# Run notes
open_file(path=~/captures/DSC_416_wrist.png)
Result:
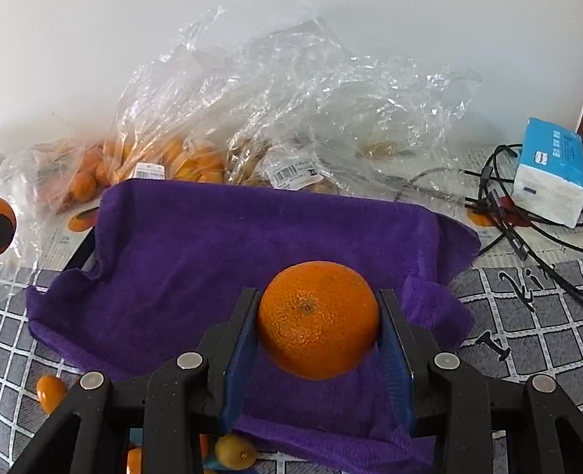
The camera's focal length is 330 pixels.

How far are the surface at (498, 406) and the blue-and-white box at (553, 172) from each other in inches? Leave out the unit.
12.6
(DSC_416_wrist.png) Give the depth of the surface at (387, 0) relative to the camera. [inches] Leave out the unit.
11.7
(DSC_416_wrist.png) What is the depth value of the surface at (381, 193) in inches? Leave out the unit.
12.6
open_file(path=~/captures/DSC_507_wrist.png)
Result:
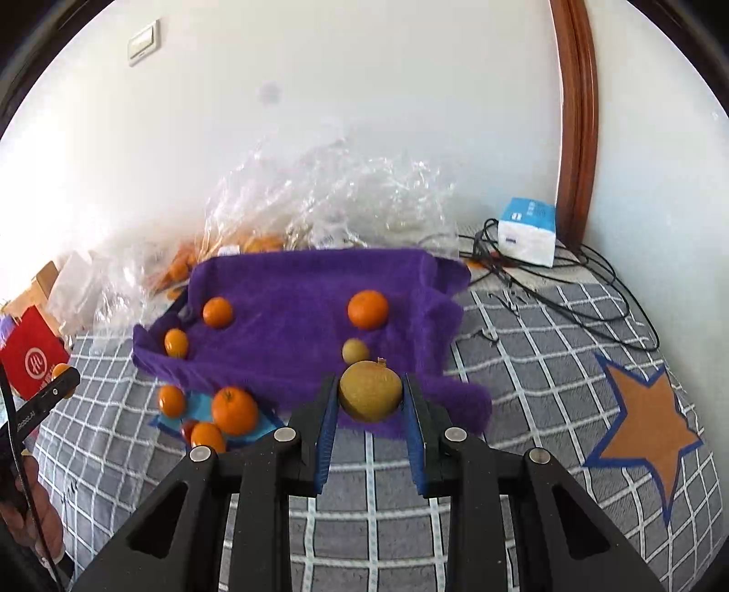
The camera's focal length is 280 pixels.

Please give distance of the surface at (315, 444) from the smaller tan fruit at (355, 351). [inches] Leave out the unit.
6.8
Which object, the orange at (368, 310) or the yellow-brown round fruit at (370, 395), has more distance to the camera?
orange
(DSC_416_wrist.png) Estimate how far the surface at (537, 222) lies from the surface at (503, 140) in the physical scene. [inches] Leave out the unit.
6.5
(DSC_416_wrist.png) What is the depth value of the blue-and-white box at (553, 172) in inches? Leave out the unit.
10.4
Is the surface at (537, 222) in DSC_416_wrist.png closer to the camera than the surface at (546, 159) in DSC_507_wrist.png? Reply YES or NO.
YES
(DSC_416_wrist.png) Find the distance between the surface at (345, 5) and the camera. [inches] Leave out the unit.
12.2
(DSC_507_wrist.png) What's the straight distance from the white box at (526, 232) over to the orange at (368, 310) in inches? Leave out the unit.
10.0
